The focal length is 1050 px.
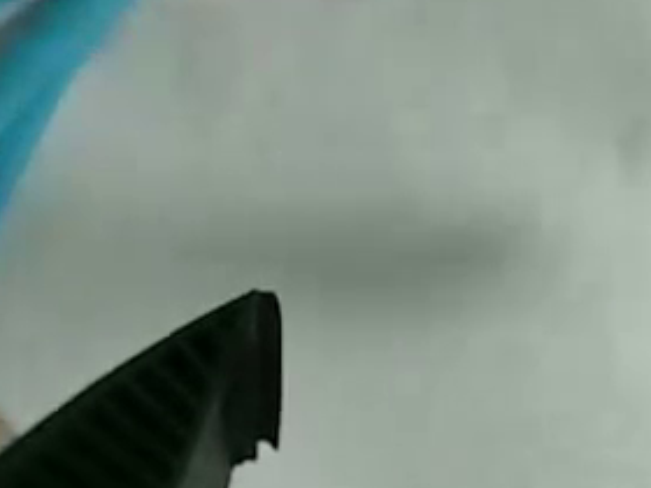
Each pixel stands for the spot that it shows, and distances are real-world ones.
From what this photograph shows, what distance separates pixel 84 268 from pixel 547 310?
0.235ft

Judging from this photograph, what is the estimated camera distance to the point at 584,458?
166 mm

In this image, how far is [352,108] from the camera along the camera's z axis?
152 mm

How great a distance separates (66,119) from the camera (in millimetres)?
158

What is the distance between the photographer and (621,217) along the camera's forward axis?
15.4 centimetres

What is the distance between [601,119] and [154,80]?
6.5 cm

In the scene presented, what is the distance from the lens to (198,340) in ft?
0.412

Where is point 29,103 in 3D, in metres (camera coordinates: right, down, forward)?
(-0.044, -0.021, 0.157)

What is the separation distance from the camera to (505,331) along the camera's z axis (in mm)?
161

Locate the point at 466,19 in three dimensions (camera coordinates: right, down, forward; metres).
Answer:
(0.020, -0.032, 0.147)

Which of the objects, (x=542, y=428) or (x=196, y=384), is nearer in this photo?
(x=196, y=384)

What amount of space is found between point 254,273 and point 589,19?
0.062 metres

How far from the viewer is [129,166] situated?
15.9 cm

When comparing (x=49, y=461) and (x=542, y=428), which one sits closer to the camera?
(x=49, y=461)

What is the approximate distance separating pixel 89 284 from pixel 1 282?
0.014 meters

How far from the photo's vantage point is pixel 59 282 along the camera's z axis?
16.6cm

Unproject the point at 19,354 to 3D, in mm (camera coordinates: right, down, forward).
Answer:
(-49, 18, 171)

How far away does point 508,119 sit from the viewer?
15.1 centimetres

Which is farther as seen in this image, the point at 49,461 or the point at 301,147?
the point at 301,147

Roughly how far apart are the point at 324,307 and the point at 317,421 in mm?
19

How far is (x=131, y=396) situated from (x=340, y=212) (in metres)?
0.054
